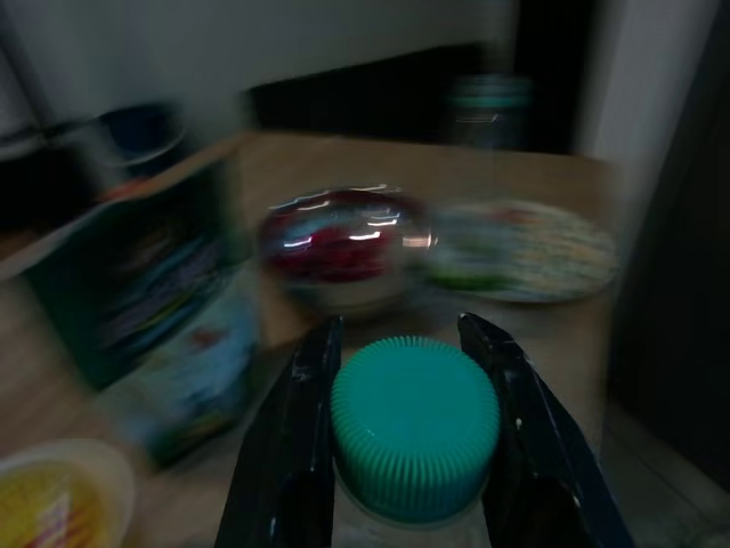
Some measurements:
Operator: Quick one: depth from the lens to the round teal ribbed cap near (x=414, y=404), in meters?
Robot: 0.074 m.
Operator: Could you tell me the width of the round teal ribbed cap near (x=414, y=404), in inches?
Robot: 1.0 in.
